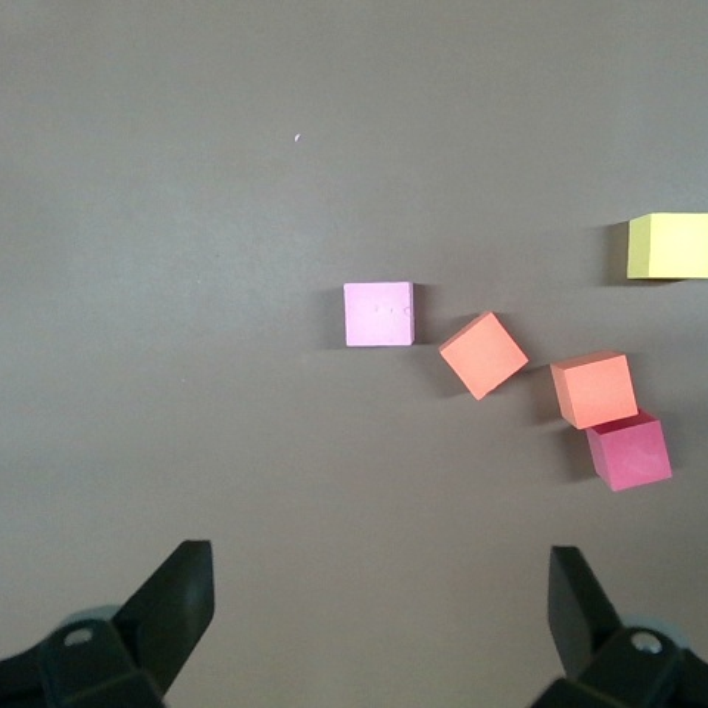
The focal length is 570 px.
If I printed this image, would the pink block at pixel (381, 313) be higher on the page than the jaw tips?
yes
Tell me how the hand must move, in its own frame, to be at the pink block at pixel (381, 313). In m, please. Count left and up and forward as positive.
[0.025, 0.073, 0.388]
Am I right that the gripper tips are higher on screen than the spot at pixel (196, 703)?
yes
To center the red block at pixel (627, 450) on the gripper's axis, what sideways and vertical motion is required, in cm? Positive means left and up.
[-21.3, -6.0]
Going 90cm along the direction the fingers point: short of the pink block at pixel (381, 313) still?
no
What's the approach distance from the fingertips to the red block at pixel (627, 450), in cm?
38.5
